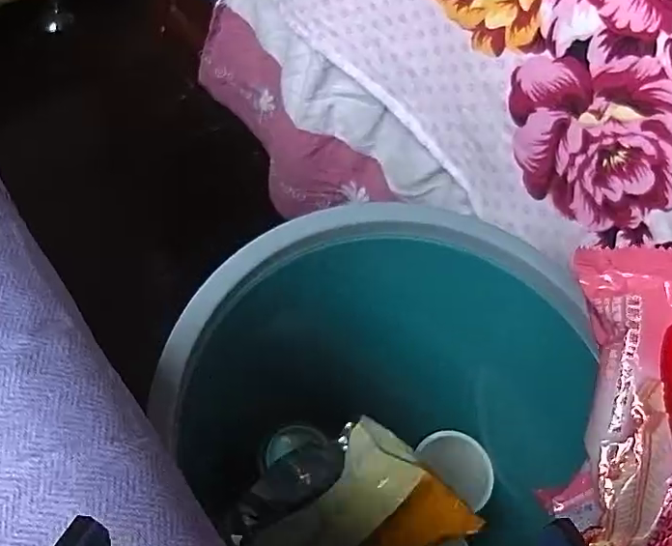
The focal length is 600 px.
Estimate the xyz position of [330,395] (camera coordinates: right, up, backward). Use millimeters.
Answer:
(-3, -79, -380)

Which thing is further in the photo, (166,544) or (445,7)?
(445,7)

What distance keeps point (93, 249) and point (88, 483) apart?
72.6 centimetres

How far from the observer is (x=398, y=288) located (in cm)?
32.1

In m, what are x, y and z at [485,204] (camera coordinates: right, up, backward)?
(0.106, 0.051, -0.414)

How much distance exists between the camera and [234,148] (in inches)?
37.02

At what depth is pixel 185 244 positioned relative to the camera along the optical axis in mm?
836

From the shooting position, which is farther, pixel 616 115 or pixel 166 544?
pixel 616 115

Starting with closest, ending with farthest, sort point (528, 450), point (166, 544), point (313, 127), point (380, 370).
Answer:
point (166, 544)
point (528, 450)
point (380, 370)
point (313, 127)

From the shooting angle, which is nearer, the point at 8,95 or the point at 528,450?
the point at 528,450

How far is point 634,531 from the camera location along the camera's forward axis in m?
0.15

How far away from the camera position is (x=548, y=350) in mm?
308

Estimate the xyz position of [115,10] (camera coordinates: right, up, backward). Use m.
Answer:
(-0.446, 0.564, -1.095)

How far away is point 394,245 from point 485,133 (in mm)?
142

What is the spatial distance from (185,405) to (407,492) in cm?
16.3

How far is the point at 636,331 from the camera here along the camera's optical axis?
167 mm

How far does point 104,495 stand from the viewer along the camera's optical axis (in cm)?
13.8

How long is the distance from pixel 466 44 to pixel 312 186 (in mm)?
245

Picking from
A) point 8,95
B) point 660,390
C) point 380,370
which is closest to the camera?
point 660,390

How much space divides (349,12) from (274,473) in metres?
0.34

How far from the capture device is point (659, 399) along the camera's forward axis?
0.16 m

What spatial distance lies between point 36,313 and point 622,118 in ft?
1.02

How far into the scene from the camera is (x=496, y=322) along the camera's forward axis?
32.2 centimetres
